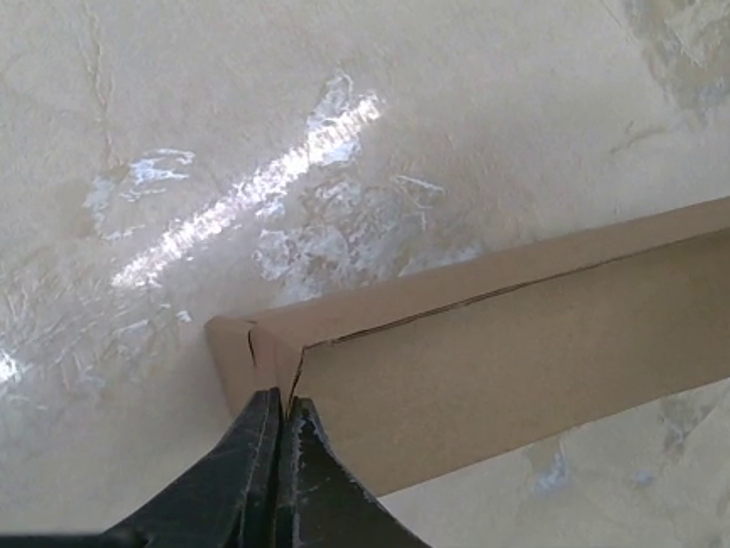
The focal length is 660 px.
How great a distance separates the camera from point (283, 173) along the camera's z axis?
0.266 meters

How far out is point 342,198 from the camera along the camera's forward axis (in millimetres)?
273

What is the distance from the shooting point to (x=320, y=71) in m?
0.275

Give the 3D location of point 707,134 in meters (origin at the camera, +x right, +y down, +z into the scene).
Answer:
(0.168, -0.068, 0.337)

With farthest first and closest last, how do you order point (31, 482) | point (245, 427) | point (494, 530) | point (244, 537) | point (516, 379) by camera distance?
point (494, 530) > point (31, 482) > point (516, 379) > point (245, 427) > point (244, 537)

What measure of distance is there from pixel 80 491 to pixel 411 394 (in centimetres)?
13.6

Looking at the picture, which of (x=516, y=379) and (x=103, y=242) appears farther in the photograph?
(x=103, y=242)

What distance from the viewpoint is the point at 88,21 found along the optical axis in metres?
0.247

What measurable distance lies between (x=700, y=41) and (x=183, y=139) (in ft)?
0.852

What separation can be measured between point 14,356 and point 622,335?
205mm

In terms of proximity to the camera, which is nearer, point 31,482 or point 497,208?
point 31,482

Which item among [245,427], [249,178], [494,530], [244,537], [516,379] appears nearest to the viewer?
[244,537]

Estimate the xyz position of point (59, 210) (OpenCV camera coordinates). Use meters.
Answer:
(-0.113, -0.024, 0.237)

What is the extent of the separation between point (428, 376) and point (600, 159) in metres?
0.182

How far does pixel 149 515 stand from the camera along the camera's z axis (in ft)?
0.258

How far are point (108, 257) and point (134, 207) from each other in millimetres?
22

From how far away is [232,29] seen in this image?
0.265 metres

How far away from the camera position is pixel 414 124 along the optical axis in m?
0.287

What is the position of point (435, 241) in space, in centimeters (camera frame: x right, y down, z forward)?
(2.9, -1.4, 28.4)

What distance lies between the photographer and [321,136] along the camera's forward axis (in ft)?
0.895

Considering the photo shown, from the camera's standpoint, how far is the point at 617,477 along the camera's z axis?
304 millimetres

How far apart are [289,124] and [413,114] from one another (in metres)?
0.055

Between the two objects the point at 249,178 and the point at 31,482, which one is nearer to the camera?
the point at 31,482
